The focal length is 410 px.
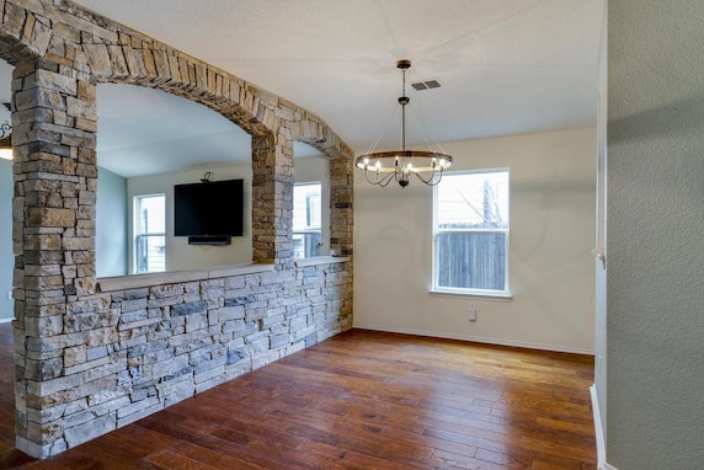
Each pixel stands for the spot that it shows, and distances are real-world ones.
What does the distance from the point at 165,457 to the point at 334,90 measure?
3.31 metres

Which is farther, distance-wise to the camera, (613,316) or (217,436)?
(217,436)

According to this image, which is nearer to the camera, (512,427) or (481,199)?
(512,427)

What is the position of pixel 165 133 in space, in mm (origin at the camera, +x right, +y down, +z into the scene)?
(-2529, -1379, 5611)

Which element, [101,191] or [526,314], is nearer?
[526,314]

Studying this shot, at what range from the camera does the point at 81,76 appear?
8.45ft

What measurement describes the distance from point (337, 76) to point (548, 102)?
2047 millimetres

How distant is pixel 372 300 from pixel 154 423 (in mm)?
3172

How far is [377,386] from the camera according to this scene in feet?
11.5

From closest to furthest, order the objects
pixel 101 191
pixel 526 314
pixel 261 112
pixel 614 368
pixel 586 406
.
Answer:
pixel 614 368 < pixel 586 406 < pixel 261 112 < pixel 526 314 < pixel 101 191

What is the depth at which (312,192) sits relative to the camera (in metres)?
6.17

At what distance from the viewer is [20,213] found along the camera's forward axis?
2.44m

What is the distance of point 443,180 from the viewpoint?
16.9ft

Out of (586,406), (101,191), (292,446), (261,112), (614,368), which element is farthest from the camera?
(101,191)

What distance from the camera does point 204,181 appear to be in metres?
6.89

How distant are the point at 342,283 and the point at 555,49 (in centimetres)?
350

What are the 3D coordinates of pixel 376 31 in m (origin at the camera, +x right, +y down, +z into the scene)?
(0.17, -1.46, 2.96)

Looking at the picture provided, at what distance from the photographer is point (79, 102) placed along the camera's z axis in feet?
8.38

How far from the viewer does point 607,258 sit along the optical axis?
216 cm

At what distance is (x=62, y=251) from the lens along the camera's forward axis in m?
2.45

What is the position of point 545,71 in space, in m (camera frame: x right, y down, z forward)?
(1.65, -1.39, 3.51)

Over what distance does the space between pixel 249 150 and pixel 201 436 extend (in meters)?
4.24

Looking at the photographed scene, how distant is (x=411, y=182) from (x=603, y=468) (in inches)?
143
